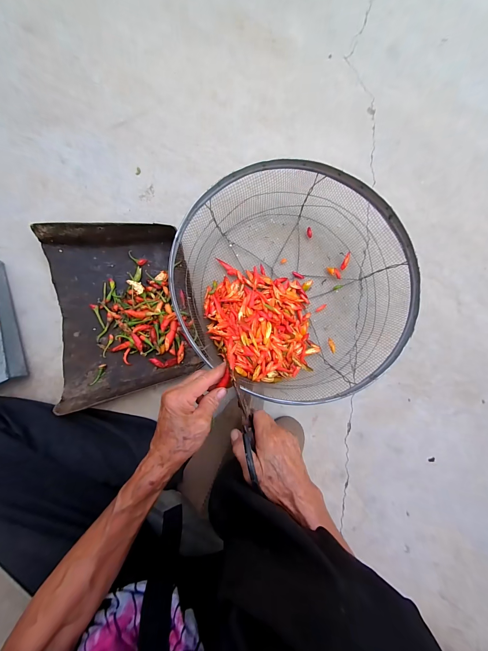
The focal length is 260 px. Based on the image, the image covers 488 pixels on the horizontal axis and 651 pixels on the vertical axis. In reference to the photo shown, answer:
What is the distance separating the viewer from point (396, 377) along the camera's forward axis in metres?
0.59

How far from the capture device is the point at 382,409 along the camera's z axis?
581 millimetres

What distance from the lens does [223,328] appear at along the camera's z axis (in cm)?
49.1

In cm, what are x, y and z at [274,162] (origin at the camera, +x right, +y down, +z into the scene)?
(5.7, -30.2, 49.0)

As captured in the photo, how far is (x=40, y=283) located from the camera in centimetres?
52.3

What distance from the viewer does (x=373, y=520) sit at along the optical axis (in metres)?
0.54

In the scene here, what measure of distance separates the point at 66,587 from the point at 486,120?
1224 mm

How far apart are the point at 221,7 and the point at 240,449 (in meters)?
0.97

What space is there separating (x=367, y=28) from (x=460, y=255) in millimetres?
634

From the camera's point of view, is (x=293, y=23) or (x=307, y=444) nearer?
(x=307, y=444)

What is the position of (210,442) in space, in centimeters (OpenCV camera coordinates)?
(-5.9, 20.6, 46.7)

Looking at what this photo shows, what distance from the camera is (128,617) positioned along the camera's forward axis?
0.921 feet

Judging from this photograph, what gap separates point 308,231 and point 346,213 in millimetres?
83

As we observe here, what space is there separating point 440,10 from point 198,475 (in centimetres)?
130.9

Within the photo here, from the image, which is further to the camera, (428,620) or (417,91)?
(417,91)

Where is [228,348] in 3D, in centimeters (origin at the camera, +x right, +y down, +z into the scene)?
(-2.9, 4.1, 47.9)

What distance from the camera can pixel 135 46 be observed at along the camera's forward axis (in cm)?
60.0

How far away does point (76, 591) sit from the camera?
0.27m

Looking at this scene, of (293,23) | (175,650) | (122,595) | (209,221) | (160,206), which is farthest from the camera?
(293,23)

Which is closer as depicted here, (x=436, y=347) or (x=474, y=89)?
(x=436, y=347)

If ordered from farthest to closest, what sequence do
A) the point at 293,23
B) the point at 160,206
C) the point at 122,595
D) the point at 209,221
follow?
the point at 293,23 → the point at 160,206 → the point at 209,221 → the point at 122,595

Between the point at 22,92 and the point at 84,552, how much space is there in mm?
831

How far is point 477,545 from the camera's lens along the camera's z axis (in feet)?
1.83
